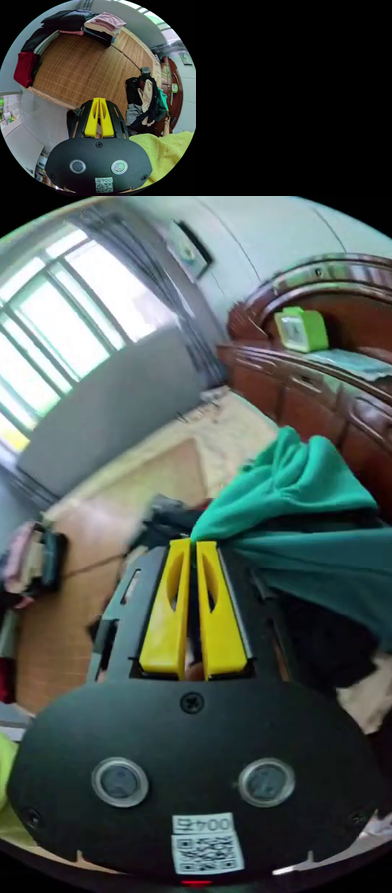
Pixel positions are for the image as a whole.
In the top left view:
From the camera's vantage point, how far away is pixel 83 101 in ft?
1.758

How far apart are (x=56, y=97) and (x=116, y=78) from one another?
0.665m

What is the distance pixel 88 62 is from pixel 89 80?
0.666 feet

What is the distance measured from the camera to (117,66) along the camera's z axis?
0.622 meters

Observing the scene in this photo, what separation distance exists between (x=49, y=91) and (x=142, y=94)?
3.838ft

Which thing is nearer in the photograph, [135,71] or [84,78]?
[84,78]

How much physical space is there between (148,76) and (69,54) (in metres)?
1.185

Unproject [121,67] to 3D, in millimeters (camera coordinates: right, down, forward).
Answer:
(289, -423, 639)

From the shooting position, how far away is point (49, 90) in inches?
16.78

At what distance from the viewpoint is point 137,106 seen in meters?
0.731

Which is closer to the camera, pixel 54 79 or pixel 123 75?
pixel 54 79

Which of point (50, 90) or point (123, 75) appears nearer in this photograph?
point (50, 90)

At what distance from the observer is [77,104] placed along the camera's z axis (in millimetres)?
523

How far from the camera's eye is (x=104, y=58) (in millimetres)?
556

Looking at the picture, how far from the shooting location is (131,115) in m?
0.740

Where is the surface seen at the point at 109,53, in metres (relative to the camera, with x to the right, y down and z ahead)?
(0.127, -0.581, 0.568)

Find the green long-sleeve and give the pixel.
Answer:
(162, 100)

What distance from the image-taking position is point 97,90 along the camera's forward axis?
0.570m
